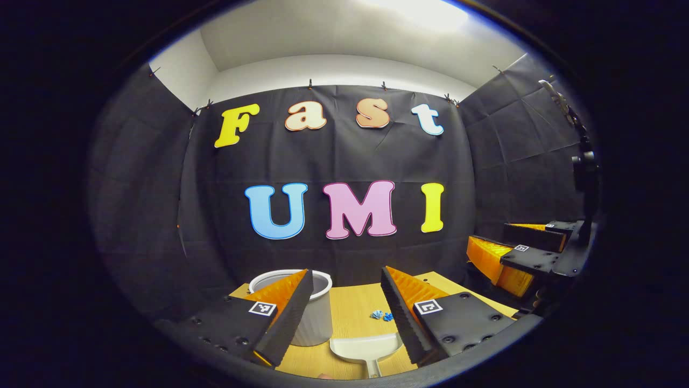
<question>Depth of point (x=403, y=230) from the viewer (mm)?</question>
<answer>851</answer>
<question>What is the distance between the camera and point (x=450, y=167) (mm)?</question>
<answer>902</answer>
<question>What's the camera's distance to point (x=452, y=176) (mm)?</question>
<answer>896</answer>
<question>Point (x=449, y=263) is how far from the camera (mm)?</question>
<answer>846</answer>
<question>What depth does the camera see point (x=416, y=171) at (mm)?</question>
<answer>893</answer>
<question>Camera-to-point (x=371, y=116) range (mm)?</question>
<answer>935</answer>
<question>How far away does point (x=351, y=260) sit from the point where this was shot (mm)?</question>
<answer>826</answer>
